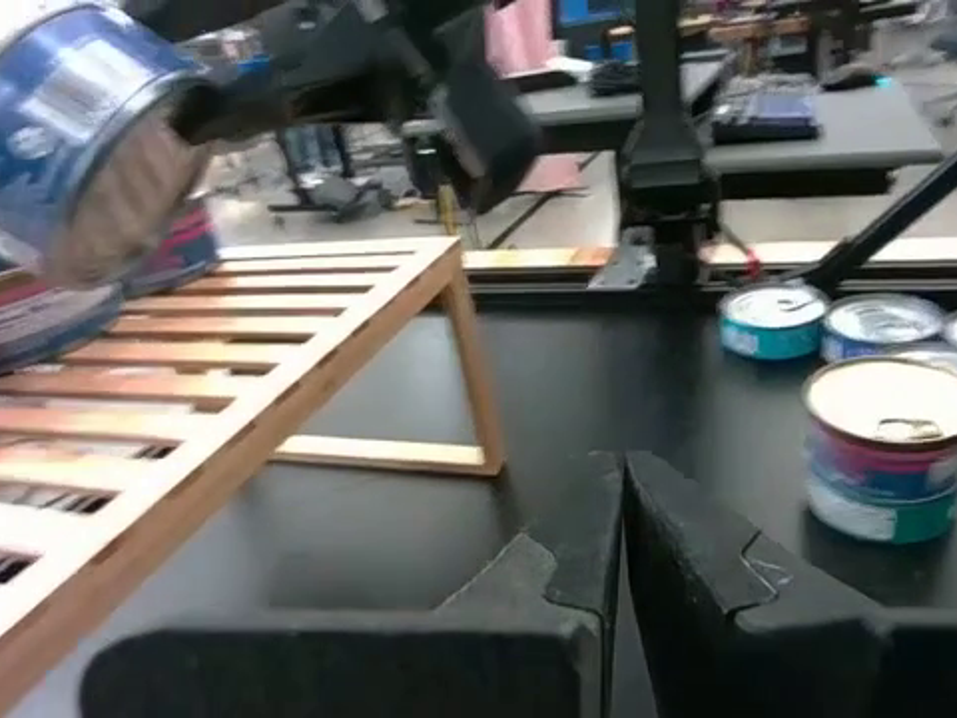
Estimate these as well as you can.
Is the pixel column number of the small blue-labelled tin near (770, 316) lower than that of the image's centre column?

no

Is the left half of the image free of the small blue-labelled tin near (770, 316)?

yes

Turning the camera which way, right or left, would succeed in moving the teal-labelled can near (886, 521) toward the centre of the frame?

right

